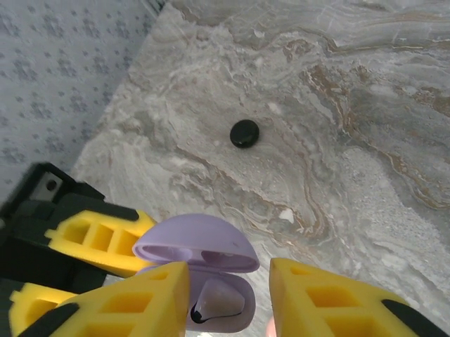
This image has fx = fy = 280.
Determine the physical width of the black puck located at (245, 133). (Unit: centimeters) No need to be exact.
Roughly 5 cm.
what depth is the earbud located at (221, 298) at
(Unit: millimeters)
Roughly 97 mm.
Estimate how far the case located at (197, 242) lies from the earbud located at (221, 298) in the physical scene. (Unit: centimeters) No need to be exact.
Roughly 2 cm.
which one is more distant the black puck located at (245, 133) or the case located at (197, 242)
The black puck.
